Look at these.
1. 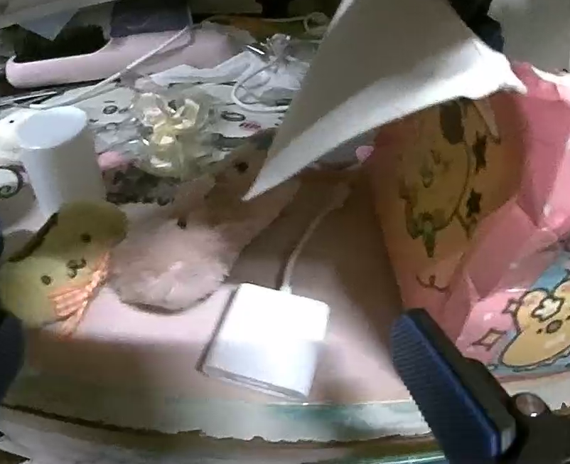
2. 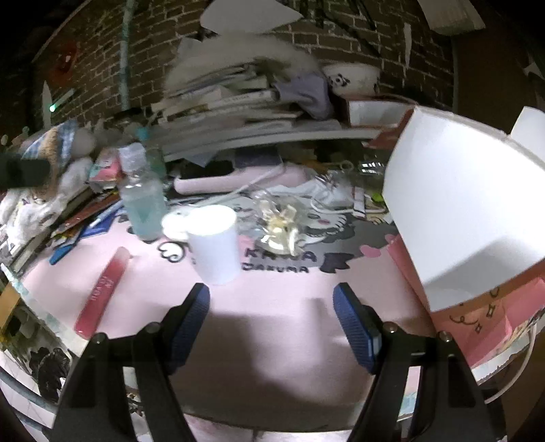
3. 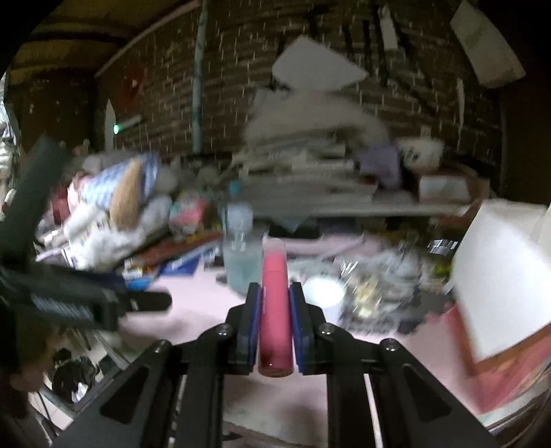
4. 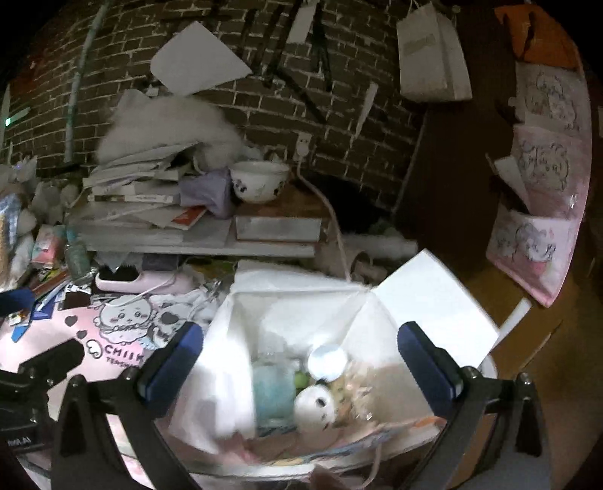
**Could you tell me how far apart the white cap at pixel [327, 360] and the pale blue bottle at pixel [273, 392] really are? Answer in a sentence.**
The distance of the white cap at pixel [327, 360] from the pale blue bottle at pixel [273, 392] is about 65mm.

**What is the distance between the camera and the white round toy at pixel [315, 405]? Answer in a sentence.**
The camera is separated from the white round toy at pixel [315, 405] by 179mm.

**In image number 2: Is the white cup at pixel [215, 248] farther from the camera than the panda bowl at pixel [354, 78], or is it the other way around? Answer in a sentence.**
When the white cup at pixel [215, 248] and the panda bowl at pixel [354, 78] are compared by camera distance, the farther is the panda bowl.

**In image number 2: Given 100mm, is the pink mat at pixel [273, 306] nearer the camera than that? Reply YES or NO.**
NO

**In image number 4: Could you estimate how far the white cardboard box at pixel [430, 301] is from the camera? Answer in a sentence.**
The photo places the white cardboard box at pixel [430, 301] at a depth of 192mm.

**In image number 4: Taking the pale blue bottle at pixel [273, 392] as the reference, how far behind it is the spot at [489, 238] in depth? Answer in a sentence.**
From the viewpoint, the spot at [489, 238] is farther than the pale blue bottle at pixel [273, 392] by approximately 161mm.

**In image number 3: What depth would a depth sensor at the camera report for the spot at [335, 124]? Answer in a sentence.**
The camera sees the spot at [335, 124] at a depth of 439mm.

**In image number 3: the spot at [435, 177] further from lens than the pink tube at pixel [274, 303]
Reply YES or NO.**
YES

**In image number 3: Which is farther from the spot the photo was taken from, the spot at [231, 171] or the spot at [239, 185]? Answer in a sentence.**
Of the spot at [231, 171] and the spot at [239, 185], the one farther from the camera is the spot at [231, 171].

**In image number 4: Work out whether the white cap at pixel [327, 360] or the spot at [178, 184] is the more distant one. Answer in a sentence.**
Between the white cap at pixel [327, 360] and the spot at [178, 184], the object deeper in the scene is the spot at [178, 184].

